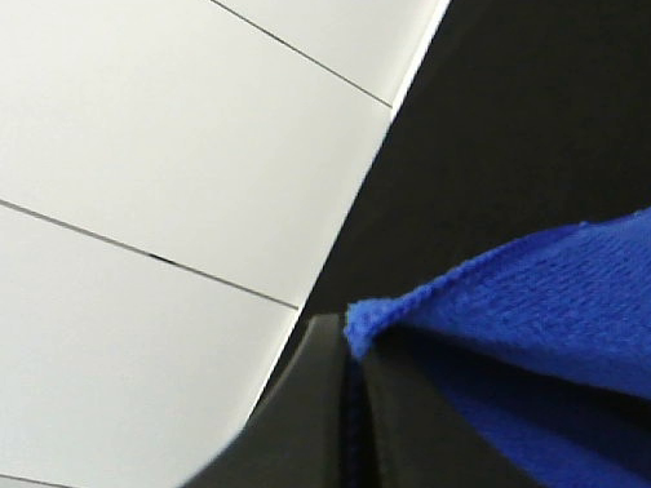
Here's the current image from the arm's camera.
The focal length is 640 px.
Operator: camera distance: point [463, 487] less than point [193, 75]?
A) No
B) Yes
Robot: B
Operator: I need to know which of point [45, 101] and point [163, 337] is farther from the camera.
A) point [163, 337]
B) point [45, 101]
Robot: A
Operator: What's the additional depth of point [173, 421] compared with point [394, 288]?
A) 176 millimetres
B) 321 millimetres
Robot: A
Operator: Work out how far point [227, 169] is from the camera's viewpoint.
A) 983 millimetres
B) 2130 millimetres
C) 1447 millimetres
Robot: A
Operator: How far off is point [173, 421] from point [463, 487]?
A) 6243 millimetres
B) 1898 millimetres
C) 3443 millimetres
D) 1047 millimetres
Robot: D
